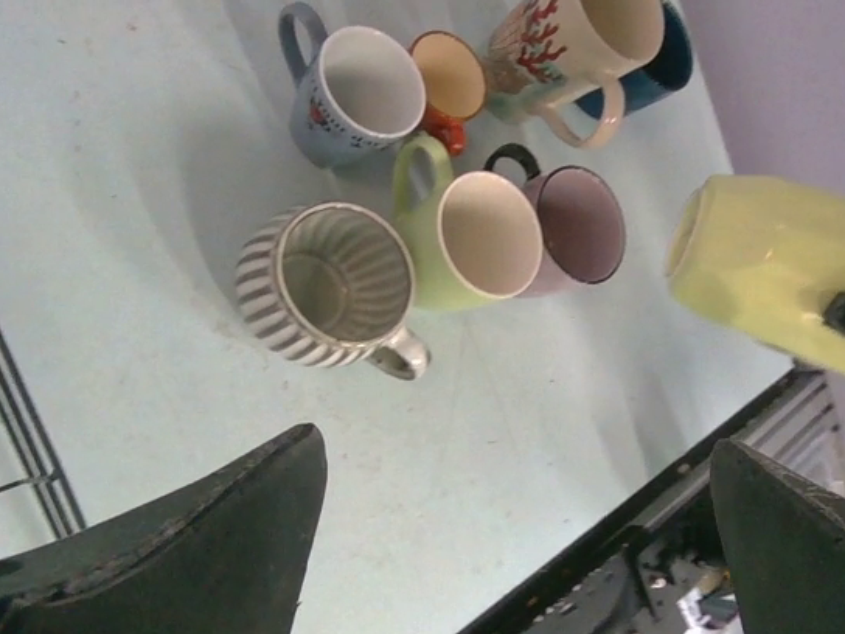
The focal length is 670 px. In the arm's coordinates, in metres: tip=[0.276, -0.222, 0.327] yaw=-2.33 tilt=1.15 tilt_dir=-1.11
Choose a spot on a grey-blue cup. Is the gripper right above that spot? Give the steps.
Grey-blue cup: at (361, 97)
Going straight down, the gripper lands at: (201, 469)
Offset right in the picture ~ 0.066 m
Offset up in the picture ~ 0.234 m
Picture right, in the arm's axes = (cos(yaw), sin(yaw)) = (cos(-2.33), sin(-2.33)) = (-0.688, -0.725)
Picture up, in the arm's axes = (-sin(yaw), cos(yaw)) = (0.725, -0.688)
Move = offset right * picture right + offset up * picture up = 0.066 * (-0.688, -0.725) + 0.234 * (0.725, -0.688) = (0.124, -0.209) m
New position = tip + move = (0.276, -0.222) + (0.124, -0.209) = (0.400, -0.431) m
Distance to move = sqrt(0.124**2 + (-0.209)**2) = 0.243 m
Lined up (within 0.02 m)? 0.243 >= 0.02, so no
